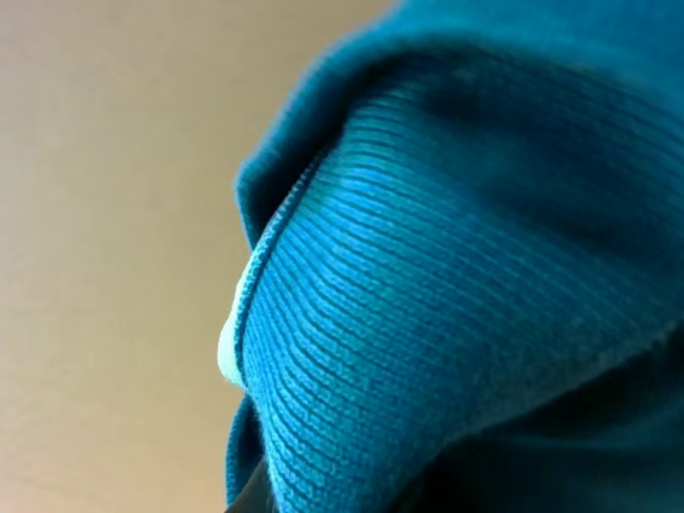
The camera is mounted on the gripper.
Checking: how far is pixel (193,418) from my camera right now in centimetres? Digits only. 31.9
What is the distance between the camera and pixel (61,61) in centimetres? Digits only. 21.3
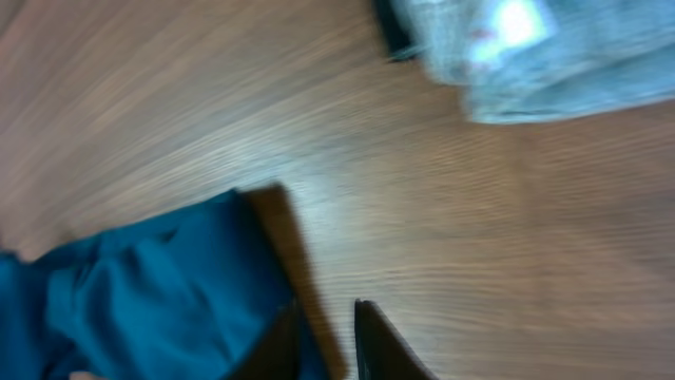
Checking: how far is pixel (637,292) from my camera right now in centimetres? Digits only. 13.8
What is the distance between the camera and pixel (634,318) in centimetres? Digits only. 14.0
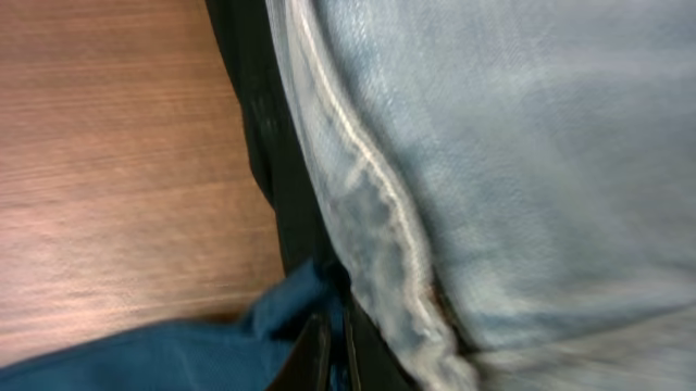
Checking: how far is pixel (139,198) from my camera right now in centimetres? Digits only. 14.3
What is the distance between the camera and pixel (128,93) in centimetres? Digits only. 15.1
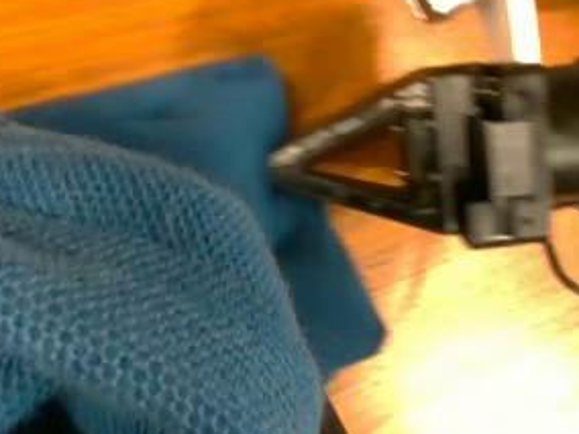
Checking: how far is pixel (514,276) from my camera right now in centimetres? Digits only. 37.3
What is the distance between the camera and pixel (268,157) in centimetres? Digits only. 29.1
